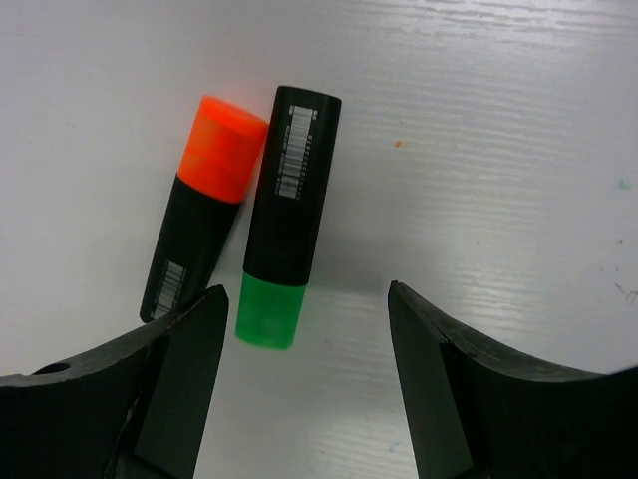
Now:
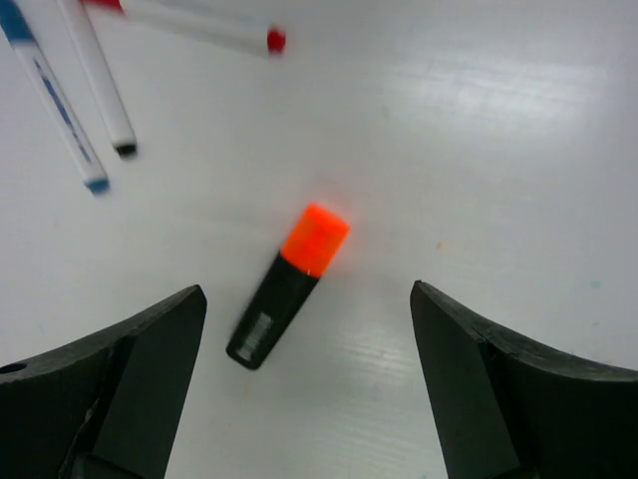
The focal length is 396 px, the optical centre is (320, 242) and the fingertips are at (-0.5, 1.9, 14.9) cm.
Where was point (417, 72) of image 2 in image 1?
out of view
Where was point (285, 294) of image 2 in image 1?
[197, 235]
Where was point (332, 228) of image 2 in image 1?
[244, 130]
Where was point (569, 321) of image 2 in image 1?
[583, 241]
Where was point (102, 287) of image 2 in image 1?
out of view
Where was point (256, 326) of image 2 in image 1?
[167, 280]
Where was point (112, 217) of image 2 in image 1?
out of view
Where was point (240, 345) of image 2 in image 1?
[154, 307]
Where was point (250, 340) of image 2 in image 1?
[164, 299]
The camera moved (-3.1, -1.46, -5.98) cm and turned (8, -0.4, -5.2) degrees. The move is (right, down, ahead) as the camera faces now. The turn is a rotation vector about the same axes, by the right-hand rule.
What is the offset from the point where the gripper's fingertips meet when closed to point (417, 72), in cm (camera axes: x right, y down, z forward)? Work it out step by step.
Same point in image 1: out of view, so can't triangulate
Depth ≈ 20.2 cm
Right of the camera = (x - centre x) · depth / focal length = (417 - 320) · 20.2 / 396 = 4.9 cm
Down from the camera = (y - centre y) · depth / focal length = (72 - 242) · 20.2 / 396 = -8.7 cm
From the fingertips = (right, down, depth) - fingertips = (4.9, -8.7, 20.2) - (-0.5, 1.9, 14.9) = (5.4, -10.6, 5.3) cm
Would closing now pinch that exact spot? no
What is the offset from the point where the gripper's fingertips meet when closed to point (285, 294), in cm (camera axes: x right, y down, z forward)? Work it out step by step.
Same point in image 1: (197, 235)
Lens distortion: small
With the camera's turn undone = (197, 235) rotated by (-8, 0.4, 5.2) degrees = (198, 279)
Parallax in x = 198 - 285 = -87 px
Pixels from centre = 198 - 320 = -122 px
Depth = (focal length · move right - pixels from centre · move ahead) / parallax = (396 · (-3.1) - (-122) · (-5.98)) / (-87) = (-1227.6 - 729.56) / (-87) = -1957.16 / (-87) = 22.5 cm
Right of the camera = (x - centre x) · depth / focal length = (285 - 320) · 22.5 / 396 = -2.0 cm
Down from the camera = (y - centre y) · depth / focal length = (294 - 242) · 22.5 / 396 = 3.0 cm
From the fingertips = (right, down, depth) - fingertips = (-2.0, 3.0, 22.5) - (-0.5, 1.9, 14.9) = (-1.5, 1.1, 7.6) cm
Would closing now pinch that exact spot? no
